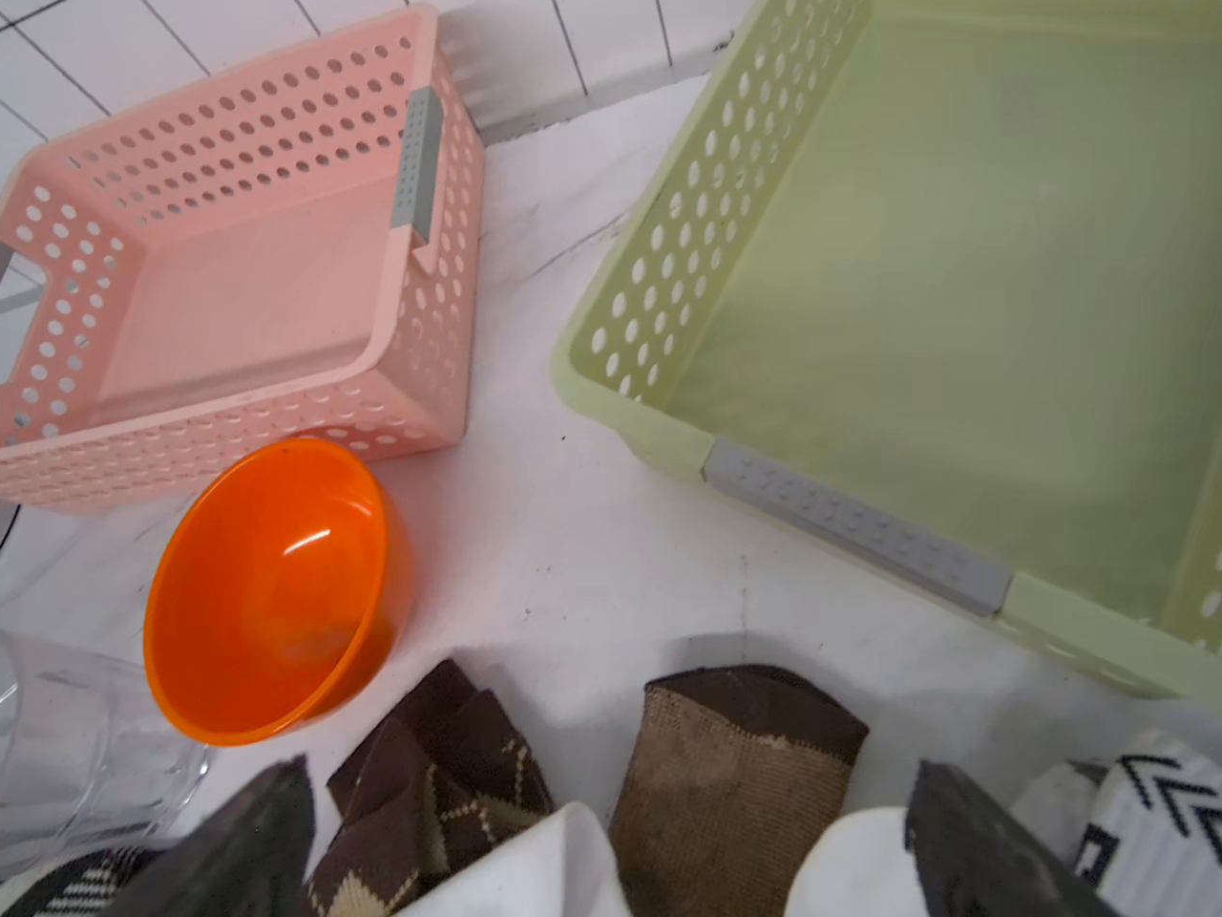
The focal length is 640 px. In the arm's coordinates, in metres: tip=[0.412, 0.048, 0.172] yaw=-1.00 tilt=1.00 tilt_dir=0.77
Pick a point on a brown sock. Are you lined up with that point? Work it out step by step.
Brown sock: pixel (747, 742)
Going straight down, the gripper lands at: (735, 809)
Error right in the image ~ 0.007 m
Error up in the image ~ 0.018 m
Image right, in the arm's axes = (cos(yaw), sin(yaw)) = (cos(-1.00), sin(-1.00)) = (0.540, -0.841)
Image up, in the arm's axes = (-sin(yaw), cos(yaw)) = (0.841, 0.540)
Move = error right * image right + error up * image up = 0.007 * (0.540, -0.841) + 0.018 * (0.841, 0.540) = (0.019, 0.004) m
Target = tip + move = (0.412, 0.048) + (0.019, 0.004) = (0.431, 0.052) m
Length of the move = sqrt(0.019**2 + 0.004**2) = 0.019 m
Lined up (within 0.02 m)? 0.019 < 0.02, so yes
